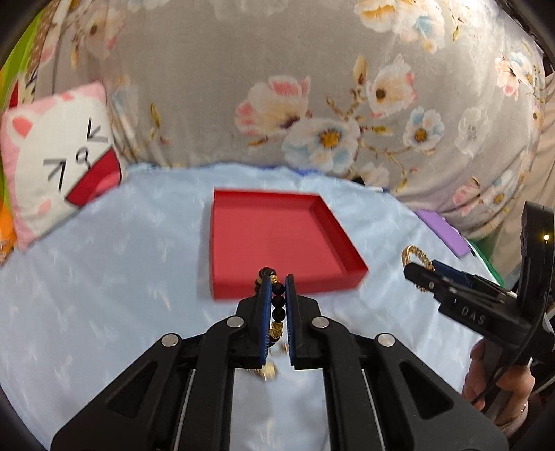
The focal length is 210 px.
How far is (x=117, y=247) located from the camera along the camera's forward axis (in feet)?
0.987

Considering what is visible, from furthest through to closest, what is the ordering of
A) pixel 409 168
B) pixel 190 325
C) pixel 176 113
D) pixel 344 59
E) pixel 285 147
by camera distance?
1. pixel 409 168
2. pixel 285 147
3. pixel 176 113
4. pixel 344 59
5. pixel 190 325

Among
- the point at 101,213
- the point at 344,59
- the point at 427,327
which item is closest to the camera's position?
the point at 427,327

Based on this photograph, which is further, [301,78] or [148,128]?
[148,128]

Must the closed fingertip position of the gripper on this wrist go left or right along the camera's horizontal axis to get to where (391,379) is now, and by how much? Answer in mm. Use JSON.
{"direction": "right", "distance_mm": 32}

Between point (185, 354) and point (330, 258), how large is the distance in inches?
14.30

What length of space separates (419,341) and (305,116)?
1.827ft

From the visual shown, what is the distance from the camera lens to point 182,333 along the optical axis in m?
0.224

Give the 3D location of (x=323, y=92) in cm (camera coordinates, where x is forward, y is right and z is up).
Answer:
(44.6, 11.3, 32.7)

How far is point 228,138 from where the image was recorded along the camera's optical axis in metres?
0.526

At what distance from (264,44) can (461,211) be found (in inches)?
35.58

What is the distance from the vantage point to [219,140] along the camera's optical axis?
52.6 centimetres

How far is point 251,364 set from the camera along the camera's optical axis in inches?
2.44

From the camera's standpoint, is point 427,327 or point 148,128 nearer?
point 427,327

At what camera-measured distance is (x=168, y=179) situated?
0.485 metres

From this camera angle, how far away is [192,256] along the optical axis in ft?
1.098

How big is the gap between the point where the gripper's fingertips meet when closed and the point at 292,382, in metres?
0.170

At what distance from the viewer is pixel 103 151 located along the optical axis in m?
0.362

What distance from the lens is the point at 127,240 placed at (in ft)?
1.054

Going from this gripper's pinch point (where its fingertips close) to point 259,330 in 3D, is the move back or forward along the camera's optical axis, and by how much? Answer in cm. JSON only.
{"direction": "back", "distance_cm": 5.9}

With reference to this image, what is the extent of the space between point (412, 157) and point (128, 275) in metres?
0.808

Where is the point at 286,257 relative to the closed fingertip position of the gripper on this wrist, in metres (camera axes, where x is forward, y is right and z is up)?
(0.249, 0.015, -0.022)

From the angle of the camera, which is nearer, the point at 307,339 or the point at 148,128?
the point at 307,339

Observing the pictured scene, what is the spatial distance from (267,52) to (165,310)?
20.95 inches

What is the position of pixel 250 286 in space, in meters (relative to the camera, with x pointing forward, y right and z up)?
(0.267, -0.035, -0.079)

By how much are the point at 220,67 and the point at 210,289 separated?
463 millimetres

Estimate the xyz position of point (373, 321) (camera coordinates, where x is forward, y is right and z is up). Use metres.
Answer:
(0.292, 0.152, -0.154)
